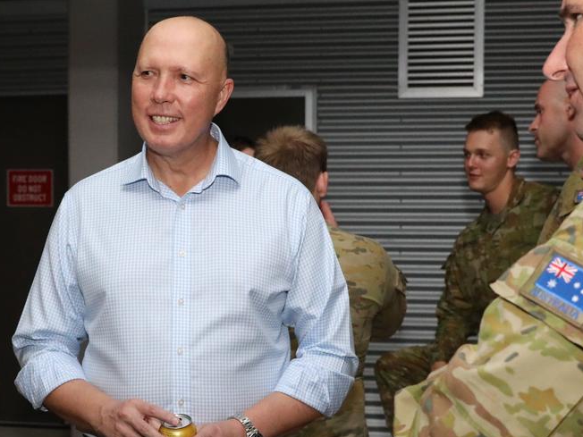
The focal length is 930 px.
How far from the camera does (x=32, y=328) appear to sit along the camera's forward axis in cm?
235

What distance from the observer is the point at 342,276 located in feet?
8.05

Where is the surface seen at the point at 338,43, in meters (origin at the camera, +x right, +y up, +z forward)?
(0.31, 1.17, 6.21)

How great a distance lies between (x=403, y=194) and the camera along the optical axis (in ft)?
20.4

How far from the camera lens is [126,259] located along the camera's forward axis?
2317 millimetres

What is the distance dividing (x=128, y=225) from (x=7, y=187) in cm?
474

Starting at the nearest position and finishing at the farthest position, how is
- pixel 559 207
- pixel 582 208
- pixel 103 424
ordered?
pixel 582 208 < pixel 103 424 < pixel 559 207

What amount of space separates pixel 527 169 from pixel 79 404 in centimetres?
456

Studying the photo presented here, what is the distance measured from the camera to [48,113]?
6689 millimetres

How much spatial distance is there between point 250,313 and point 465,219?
406 centimetres

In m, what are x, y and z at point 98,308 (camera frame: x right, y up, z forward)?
(-0.49, -0.23, 2.33)

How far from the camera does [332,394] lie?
2.33 meters

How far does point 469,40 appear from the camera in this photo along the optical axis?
612 cm

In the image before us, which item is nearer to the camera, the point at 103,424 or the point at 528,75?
the point at 103,424

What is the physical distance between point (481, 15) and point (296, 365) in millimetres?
4289

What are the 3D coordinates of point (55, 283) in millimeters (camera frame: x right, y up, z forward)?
(-614, -171, 2373)

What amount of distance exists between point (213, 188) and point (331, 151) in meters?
3.87

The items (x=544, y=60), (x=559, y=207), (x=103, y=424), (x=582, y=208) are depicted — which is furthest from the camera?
(x=544, y=60)

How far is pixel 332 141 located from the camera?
20.5 feet

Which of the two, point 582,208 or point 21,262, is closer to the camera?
point 582,208

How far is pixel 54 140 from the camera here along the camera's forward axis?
671cm

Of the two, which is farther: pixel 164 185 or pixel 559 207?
pixel 559 207

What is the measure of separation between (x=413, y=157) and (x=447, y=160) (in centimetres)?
22
